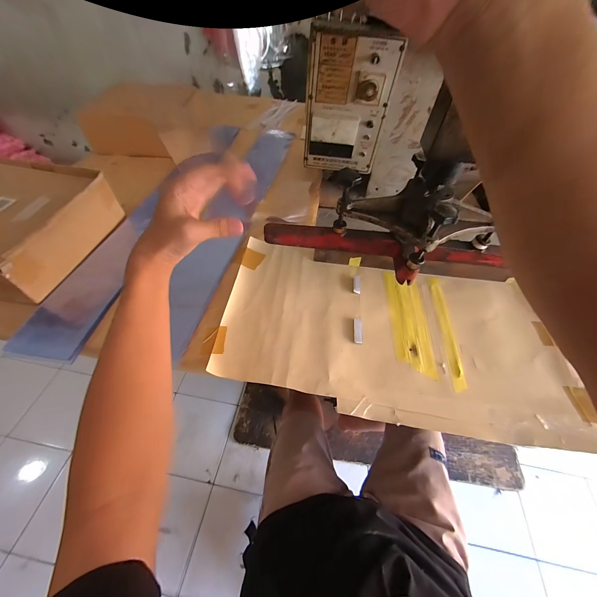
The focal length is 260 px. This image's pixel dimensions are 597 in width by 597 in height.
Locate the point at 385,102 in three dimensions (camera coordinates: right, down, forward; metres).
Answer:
(0.168, -0.380, 0.496)

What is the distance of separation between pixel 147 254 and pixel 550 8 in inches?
12.67

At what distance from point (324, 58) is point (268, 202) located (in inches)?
12.59

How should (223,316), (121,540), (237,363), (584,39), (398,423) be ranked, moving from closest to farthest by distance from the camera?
(584,39)
(121,540)
(398,423)
(237,363)
(223,316)

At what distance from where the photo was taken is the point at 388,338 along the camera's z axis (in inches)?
16.32

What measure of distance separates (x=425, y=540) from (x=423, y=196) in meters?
0.537

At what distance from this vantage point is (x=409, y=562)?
0.369m

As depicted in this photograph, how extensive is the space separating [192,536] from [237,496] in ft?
0.652

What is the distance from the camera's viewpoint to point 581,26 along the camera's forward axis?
0.384 ft

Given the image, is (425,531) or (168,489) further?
(168,489)

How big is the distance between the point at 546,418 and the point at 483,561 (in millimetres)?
1278

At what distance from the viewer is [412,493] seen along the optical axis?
462 millimetres

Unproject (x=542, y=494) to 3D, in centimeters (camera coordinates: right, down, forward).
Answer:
(101.9, 81.8, 106.8)

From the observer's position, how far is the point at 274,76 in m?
1.593

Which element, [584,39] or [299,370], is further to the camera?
[299,370]

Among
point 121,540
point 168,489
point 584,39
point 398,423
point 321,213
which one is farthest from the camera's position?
point 168,489

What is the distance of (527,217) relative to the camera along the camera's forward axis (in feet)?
0.530

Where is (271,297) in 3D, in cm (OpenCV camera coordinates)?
(-4.7, -0.2, 44.8)

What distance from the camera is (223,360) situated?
0.373 meters

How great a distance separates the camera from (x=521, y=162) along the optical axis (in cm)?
14.7

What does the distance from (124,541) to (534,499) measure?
157.2 cm

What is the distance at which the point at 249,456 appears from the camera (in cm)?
111.8

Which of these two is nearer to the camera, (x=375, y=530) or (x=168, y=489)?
(x=375, y=530)
